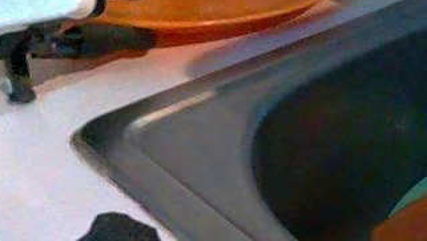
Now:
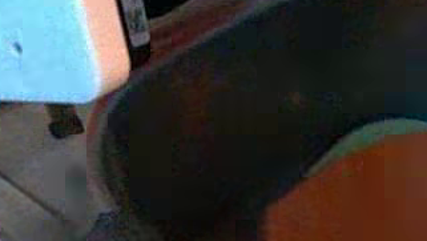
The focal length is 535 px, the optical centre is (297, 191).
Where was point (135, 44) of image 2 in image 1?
moved
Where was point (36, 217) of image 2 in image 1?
[211, 218]
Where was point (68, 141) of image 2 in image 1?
[227, 153]
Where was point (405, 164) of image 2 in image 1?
out of view
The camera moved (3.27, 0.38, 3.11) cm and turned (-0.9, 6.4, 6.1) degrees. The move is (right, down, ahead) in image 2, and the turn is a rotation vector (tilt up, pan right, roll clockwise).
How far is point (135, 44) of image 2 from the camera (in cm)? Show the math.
Match in image 1: it moved, so can't triangulate
Depth ≈ 13.0 cm
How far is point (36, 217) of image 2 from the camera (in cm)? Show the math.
Match in image 1: (211, 218)
Lens distortion: small
Corrected for the turn = (211, 218) rotated by (0.9, -6.4, -6.1) degrees = (152, 223)
Shift in x = 152 - 36 = 116 px
Pixels from centre = 152 - 297 = -145 px
Depth = (focal length · move right - pixels from centre · move ahead) / shift = (535 · 3.27 - (-145) · 3.11) / 116 = (1749.45 - (-450.95)) / 116 = 2200.4 / 116 = 19.0 cm
